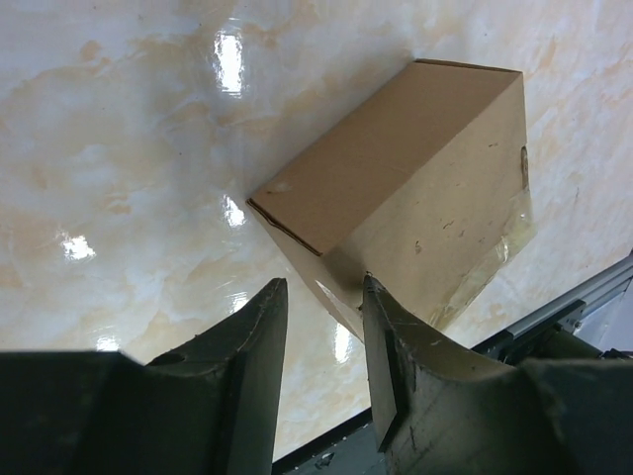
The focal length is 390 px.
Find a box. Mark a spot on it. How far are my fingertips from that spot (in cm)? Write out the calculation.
Where the fingertips would meet: pixel (324, 288), depth ~ 14.9 cm
Box: pixel (409, 195), depth ~ 14.4 cm
Ahead = object depth - fingertip depth = 14.4 - 14.9 = -0.5 cm
Right of the fingertips ~ 3.2 cm
Down from the fingertips ~ -3.5 cm
Distance = sqrt(ahead**2 + right**2 + down**2) = sqrt((-0.5)**2 + 3.2**2 + (-3.5)**2) = 4.8 cm
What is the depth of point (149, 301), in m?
0.17
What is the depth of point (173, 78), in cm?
13.7
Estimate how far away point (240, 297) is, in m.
0.20
